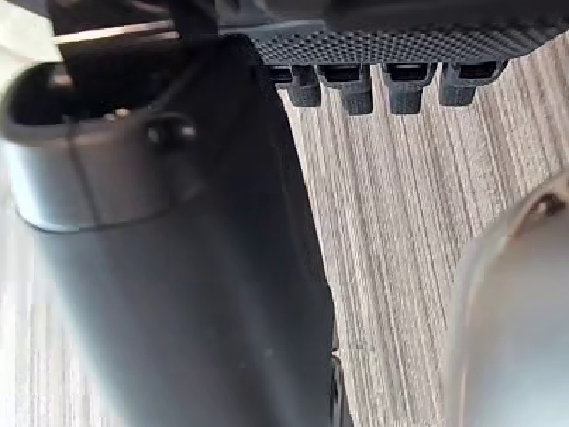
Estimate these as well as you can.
| distance from camera to the spot at column 399, row 150 (centimeters) | 66 |
| real distance the spot at column 399, row 150 to the spot at column 290, row 358 (centimeters) | 63 |
| d(the spot at column 55, row 68, the spot at column 366, row 126) (centimeters) | 68 |
| the spot at column 257, row 45 camera range (centimeters) | 7 |
| the spot at column 290, row 358 camera range (centimeters) | 7 |
| the spot at column 55, row 68/the spot at column 366, row 126 closer to camera | spot at column 55, row 68 |
| depth reading for the spot at column 297, row 182 (centimeters) | 8 |
